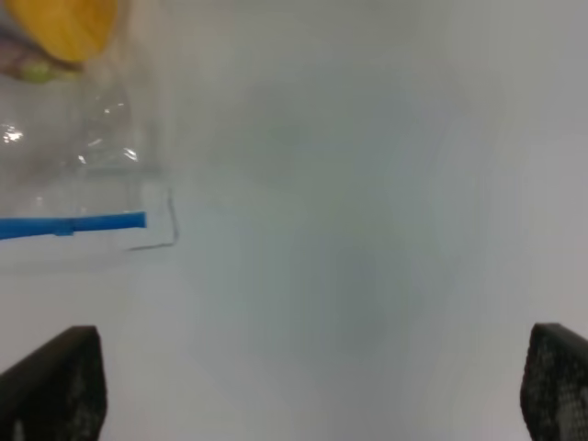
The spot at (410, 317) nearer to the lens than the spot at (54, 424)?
No
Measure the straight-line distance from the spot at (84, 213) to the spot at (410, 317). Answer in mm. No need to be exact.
245 millimetres
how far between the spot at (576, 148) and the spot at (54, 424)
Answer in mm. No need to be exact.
363 millimetres
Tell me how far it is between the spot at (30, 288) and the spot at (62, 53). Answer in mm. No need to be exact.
174 millimetres
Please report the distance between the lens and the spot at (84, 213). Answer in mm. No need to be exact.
411 millimetres
